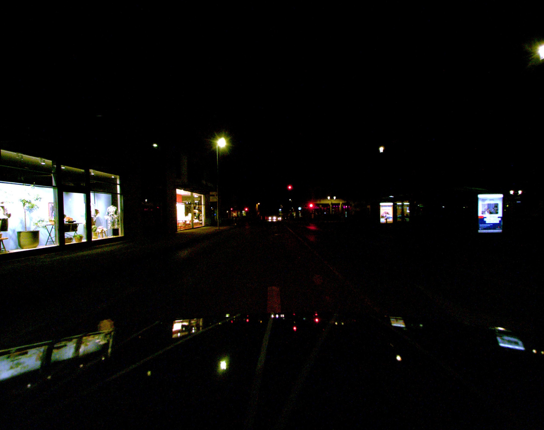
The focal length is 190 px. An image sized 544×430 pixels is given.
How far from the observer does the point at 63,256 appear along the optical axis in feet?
24.0

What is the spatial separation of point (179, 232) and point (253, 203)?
142 ft

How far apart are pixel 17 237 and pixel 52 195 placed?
5.49 ft

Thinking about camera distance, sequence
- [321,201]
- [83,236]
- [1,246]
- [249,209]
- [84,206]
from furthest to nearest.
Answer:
[249,209] → [321,201] → [83,236] → [84,206] → [1,246]

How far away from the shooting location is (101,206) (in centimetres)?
993

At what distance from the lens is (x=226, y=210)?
175ft

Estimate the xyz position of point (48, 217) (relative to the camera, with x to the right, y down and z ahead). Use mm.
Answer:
(-9019, 31, 7673)

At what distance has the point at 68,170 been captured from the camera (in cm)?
869

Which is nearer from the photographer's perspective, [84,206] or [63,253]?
[63,253]

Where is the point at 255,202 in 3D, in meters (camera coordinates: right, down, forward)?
(-5.84, -4.81, 64.20)

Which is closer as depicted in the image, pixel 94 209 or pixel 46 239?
pixel 46 239

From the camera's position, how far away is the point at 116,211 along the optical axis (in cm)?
1028

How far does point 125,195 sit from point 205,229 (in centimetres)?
862

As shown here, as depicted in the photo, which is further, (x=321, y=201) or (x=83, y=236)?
(x=321, y=201)

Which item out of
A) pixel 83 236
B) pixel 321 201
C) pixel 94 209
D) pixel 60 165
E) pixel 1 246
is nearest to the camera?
pixel 1 246

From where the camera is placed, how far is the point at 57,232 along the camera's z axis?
723 cm

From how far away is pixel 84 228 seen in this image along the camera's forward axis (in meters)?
8.91

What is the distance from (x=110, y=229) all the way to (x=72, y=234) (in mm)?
1809

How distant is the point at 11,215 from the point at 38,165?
2.26 meters

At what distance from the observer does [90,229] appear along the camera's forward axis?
8700 millimetres

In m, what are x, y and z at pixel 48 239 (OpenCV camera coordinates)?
(-8.83, 0.86, 7.51)

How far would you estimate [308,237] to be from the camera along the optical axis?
41.7ft

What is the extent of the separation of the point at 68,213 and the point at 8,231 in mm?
1973
